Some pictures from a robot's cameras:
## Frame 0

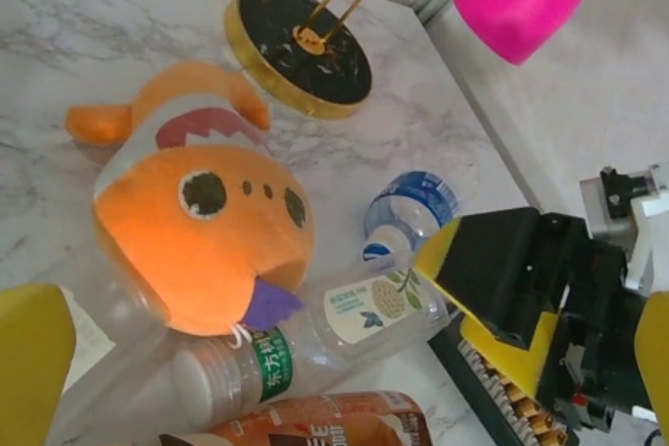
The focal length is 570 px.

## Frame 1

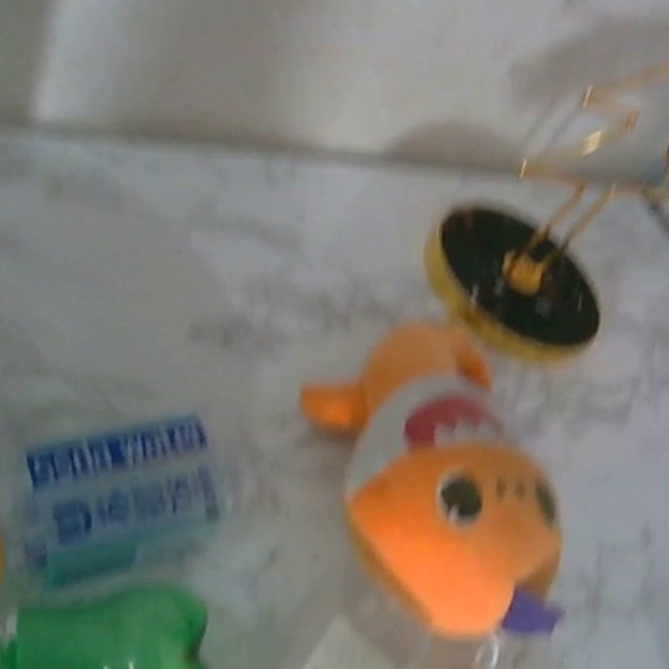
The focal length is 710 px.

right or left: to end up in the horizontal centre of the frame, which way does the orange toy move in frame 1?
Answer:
Left
